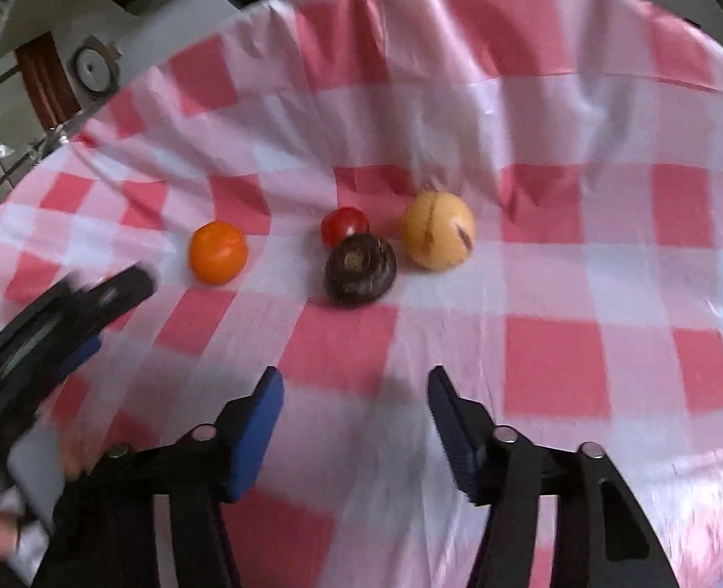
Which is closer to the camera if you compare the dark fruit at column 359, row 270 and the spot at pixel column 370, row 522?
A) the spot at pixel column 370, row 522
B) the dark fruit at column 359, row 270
A) the spot at pixel column 370, row 522
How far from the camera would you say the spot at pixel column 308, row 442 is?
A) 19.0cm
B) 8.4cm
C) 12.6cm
C) 12.6cm
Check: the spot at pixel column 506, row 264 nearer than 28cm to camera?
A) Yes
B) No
A) Yes
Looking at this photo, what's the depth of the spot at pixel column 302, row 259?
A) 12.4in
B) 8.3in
B) 8.3in
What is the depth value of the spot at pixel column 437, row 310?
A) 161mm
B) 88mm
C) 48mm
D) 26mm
A) 161mm
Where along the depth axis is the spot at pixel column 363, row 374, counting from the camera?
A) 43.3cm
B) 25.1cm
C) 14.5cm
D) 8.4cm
C) 14.5cm
